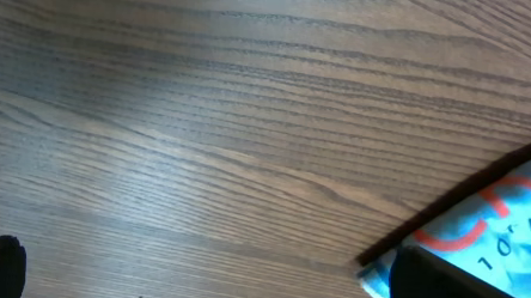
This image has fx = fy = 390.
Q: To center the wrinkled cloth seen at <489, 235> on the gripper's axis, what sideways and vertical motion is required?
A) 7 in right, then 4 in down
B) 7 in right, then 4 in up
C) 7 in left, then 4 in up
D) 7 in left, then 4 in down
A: A) 7 in right, then 4 in down
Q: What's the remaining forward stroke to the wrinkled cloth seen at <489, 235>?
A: 5 in
